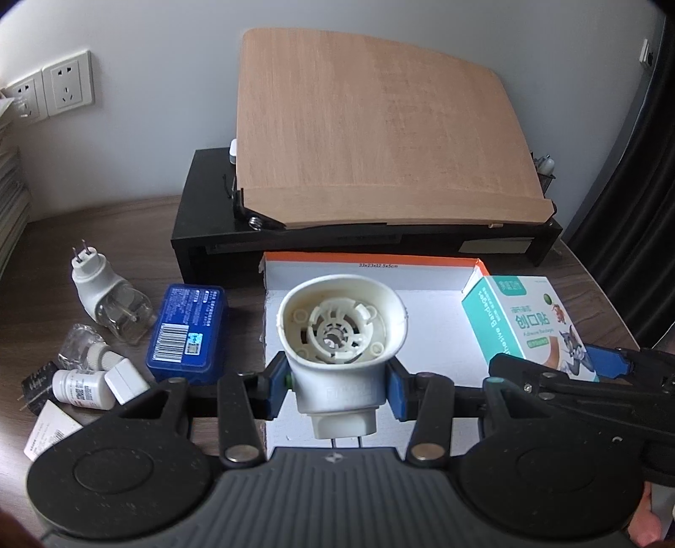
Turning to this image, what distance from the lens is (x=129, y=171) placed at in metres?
0.377

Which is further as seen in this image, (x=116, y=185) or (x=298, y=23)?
(x=116, y=185)

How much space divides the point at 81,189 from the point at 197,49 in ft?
0.935

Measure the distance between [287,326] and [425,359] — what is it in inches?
7.97

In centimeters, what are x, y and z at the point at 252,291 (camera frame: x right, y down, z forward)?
(-8.6, 0.4, 31.5)

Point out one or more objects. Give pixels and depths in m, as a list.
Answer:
- white tray (421, 302): 0.332 m
- desk (126, 236): 0.348 m

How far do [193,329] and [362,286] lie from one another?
17.2cm

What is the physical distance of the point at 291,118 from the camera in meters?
0.280

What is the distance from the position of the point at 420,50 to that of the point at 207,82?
29.8 centimetres

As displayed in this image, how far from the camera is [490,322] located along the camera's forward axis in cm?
17.3

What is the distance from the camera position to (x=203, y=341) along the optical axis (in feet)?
0.768

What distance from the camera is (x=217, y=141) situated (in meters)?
0.390

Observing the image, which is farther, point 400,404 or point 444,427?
point 400,404

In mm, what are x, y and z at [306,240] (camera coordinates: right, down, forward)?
(-26, -42, 272)

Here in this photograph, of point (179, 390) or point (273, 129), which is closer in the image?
point (179, 390)

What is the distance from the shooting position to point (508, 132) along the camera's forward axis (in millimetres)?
359

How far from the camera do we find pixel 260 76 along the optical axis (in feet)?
0.914

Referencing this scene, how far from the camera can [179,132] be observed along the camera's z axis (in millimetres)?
363
